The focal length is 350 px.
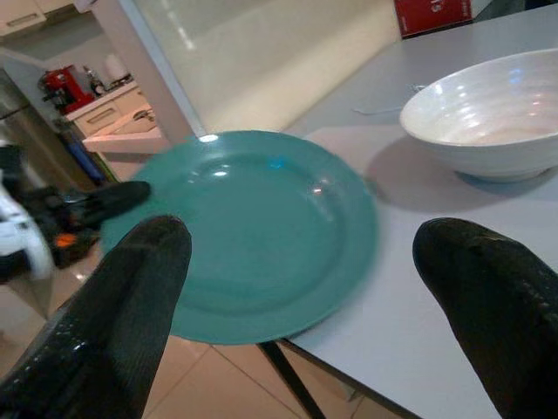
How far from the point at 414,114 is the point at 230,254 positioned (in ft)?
0.663

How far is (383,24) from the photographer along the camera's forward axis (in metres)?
0.767

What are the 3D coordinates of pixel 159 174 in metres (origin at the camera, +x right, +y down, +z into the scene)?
(-0.116, -0.029, 0.341)

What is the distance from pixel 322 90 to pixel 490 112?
0.385 meters

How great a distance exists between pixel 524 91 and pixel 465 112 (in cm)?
5.0

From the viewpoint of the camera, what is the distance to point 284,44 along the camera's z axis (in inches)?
23.64

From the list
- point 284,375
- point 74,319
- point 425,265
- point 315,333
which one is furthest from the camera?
point 284,375

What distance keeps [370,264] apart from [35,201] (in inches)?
9.83

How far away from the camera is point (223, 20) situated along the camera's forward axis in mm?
519

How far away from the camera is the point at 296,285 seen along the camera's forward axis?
264 millimetres

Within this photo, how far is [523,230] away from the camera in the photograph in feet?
0.782

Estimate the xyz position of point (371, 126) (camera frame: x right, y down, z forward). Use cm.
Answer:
(12.1, -10.4, 46.9)

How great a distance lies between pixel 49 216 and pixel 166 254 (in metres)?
0.225

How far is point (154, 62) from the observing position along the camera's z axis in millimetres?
460

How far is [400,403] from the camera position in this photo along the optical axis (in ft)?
0.611

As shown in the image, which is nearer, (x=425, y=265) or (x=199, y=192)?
(x=425, y=265)

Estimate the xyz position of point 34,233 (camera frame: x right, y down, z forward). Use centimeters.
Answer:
(-17.0, 2.0, 24.3)

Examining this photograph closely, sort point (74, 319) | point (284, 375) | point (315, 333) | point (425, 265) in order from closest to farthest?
point (74, 319) < point (425, 265) < point (315, 333) < point (284, 375)

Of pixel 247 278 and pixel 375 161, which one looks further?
pixel 375 161

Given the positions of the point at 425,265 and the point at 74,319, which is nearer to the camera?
the point at 74,319

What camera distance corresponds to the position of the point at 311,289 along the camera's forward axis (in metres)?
0.256

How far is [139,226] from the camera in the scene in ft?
0.287

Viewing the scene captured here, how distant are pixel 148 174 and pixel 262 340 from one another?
0.642 feet
